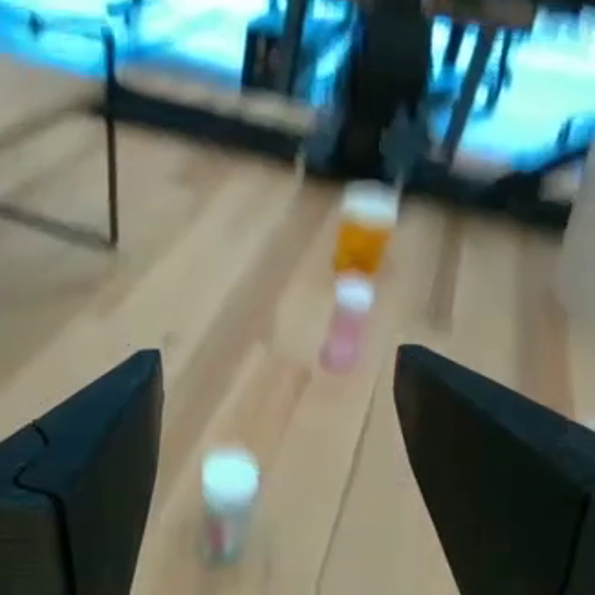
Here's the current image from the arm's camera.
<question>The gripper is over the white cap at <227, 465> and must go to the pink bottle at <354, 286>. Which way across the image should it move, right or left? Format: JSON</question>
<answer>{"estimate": "right"}</answer>
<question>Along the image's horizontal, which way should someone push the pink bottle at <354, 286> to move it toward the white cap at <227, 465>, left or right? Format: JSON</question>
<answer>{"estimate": "left"}</answer>
